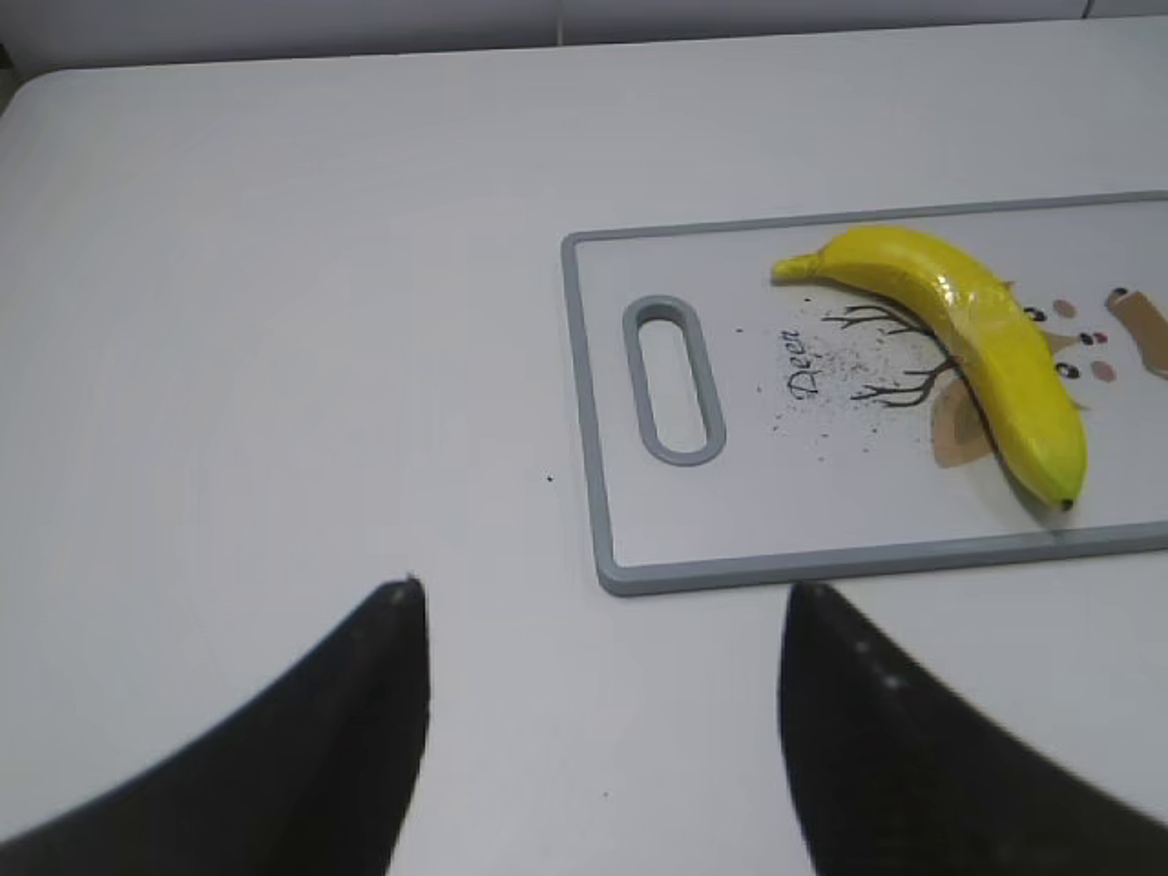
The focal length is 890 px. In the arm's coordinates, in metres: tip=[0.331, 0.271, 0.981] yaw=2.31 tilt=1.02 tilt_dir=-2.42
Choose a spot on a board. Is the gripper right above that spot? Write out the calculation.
Board: at (603, 493)
Going straight down, the gripper lands: below the picture
Error right in the picture ≈ 0.011 m
Error up in the picture ≈ 0.171 m
Picture right, in the arm's axes = (cos(yaw), sin(yaw)) = (cos(2.31), sin(2.31)) = (-0.674, 0.739)
Picture up, in the arm's axes = (-sin(yaw), cos(yaw)) = (-0.739, -0.674)
Move = error right × picture right + error up × picture up = 0.011 × (-0.674, 0.739) + 0.171 × (-0.739, -0.674) = (-0.134, -0.107) m
Target = tip + move = (0.331, 0.271) + (-0.134, -0.107) = (0.197, 0.164) m
Distance to move = √((-0.134)² + (-0.107)²) = 0.171 m
Lined up (within 0.02 m)? 0.171 ≥ 0.02, so no
